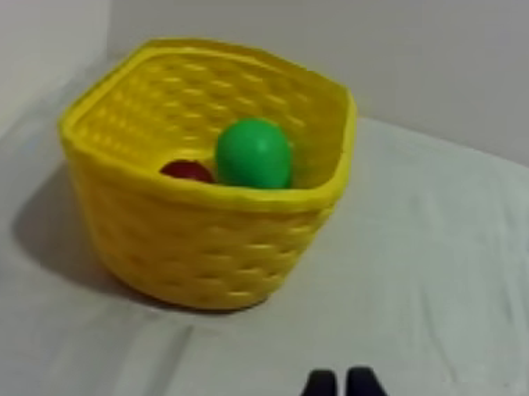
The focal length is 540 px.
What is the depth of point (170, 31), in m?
0.620
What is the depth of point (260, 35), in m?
0.616
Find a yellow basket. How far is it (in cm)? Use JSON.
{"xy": [200, 242], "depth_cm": 28.7}
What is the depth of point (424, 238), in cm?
47.7
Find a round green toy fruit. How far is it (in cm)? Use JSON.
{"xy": [253, 146], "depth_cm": 40.2}
